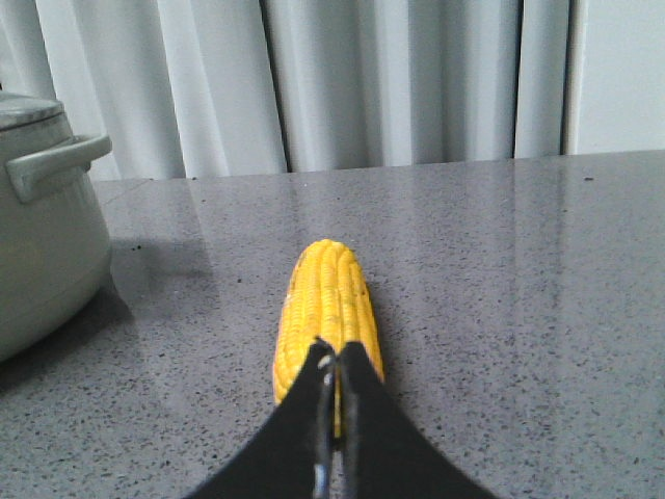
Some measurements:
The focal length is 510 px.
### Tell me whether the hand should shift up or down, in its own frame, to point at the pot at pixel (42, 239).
Down.

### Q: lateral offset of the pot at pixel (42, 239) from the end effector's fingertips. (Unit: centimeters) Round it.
18 cm left.

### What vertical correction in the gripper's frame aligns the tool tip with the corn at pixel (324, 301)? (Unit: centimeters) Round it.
5 cm down.

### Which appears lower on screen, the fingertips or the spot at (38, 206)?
The fingertips.

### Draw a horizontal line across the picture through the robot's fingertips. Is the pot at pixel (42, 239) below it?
No.

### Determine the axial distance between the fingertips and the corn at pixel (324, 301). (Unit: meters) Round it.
~0.13 m.

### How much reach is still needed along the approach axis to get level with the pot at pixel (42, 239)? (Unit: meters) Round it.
~0.19 m.

